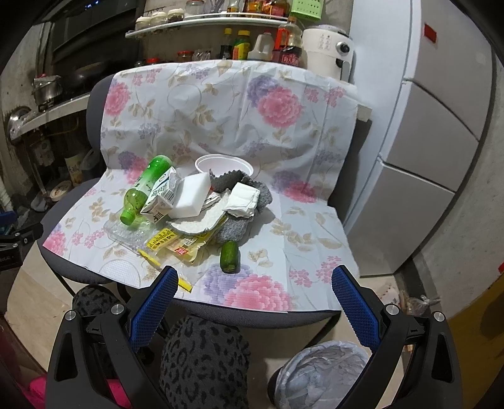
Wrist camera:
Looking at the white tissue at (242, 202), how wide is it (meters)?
0.056 meters
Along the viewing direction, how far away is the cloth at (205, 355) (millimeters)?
241 millimeters
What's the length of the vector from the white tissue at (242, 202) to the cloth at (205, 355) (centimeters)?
28.3 centimeters
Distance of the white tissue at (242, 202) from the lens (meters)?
0.368 meters
